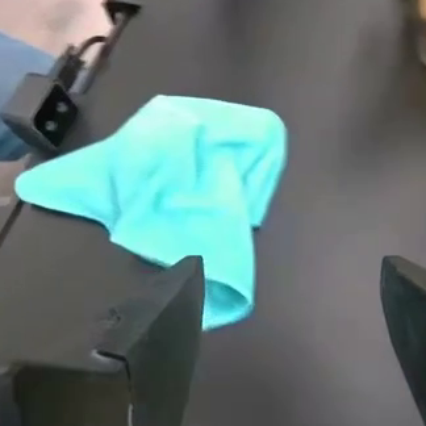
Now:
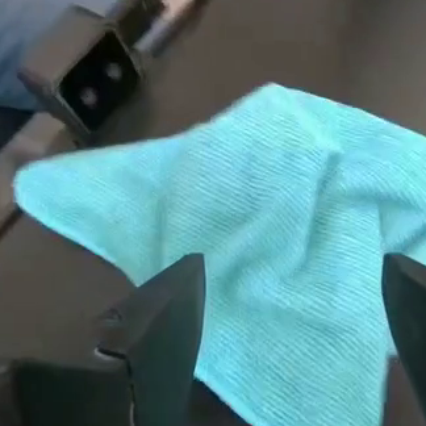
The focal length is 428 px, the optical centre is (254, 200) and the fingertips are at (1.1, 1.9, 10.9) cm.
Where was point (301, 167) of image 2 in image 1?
[184, 136]
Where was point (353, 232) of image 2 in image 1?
[219, 165]
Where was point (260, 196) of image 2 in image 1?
[164, 156]
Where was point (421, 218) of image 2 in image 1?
[256, 151]
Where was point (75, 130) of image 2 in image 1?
[46, 149]
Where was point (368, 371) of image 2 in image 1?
[240, 230]
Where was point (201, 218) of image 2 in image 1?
[134, 176]
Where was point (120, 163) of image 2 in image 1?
[80, 158]
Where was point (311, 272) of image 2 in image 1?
[200, 189]
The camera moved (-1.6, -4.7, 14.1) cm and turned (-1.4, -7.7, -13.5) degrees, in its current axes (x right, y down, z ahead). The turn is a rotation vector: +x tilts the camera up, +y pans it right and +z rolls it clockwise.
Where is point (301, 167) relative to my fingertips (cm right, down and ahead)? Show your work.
Same point in image 1: (184, 136)
Lens distortion: small
With the camera's turn undone = (184, 136) rotated by (1.4, 7.7, 13.5) degrees = (259, 118)
Parallax in y = 118 - 167 = -49 px
Pixels from centre = 118 - 200 = -82 px
Depth = (focal length × move down - pixels from centre × move ahead) / parallax = (428 × (-4.7) - (-82) × 14.1) / (-49) = (-2011.6 - (-1156.2)) / (-49) = -855.4 / (-49) = 17.5 cm
Right of the camera = (x - centre x) × depth / focal length = (301 - 254) × 17.5 / 428 = 1.9 cm
Down from the camera = (y - centre y) × depth / focal length = (167 - 200) × 17.5 / 428 = -1.3 cm
Offset = (right, down, depth) - fingertips = (1.9, -1.3, 17.5) - (1.1, 1.9, 10.9) = (0.8, -3.2, 6.6) cm
Between the fingers? no
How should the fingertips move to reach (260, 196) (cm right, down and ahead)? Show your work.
Same point in image 1: (164, 156)
Lens distortion: small
With the camera's turn undone = (164, 156) rotated by (1.4, 7.7, 13.5) degrees = (236, 133)
Parallax in y = 133 - 196 = -63 px
Pixels from centre = 133 - 200 = -67 px
Depth = (focal length × move down - pixels from centre × move ahead) / parallax = (428 × (-4.7) - (-67) × 14.1) / (-63) = (-2011.6 - (-944.7)) / (-63) = -1066.9 / (-63) = 16.9 cm
Right of the camera = (x - centre x) × depth / focal length = (260 - 254) × 16.9 / 428 = 0.2 cm
Down from the camera = (y - centre y) × depth / focal length = (196 - 200) × 16.9 / 428 = -0.2 cm
Offset = (right, down, depth) - fingertips = (0.2, -0.2, 16.9) - (1.1, 1.9, 10.9) = (-0.9, -2.1, 6.0) cm
Between the fingers? no
